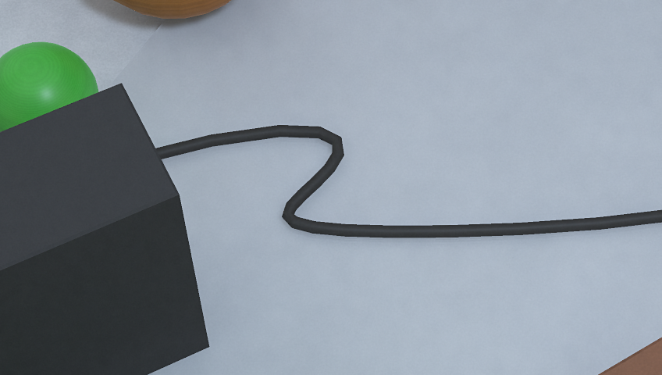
> Compute the depth of the point at x=48, y=178 in camera coordinates. A rough figure will do.
43 centimeters
> What is the depth value of the point at x=532, y=298? A rough figure will do.
52 centimeters
> Depth reading at the point at x=142, y=105? A rough figure will do.
56 centimeters
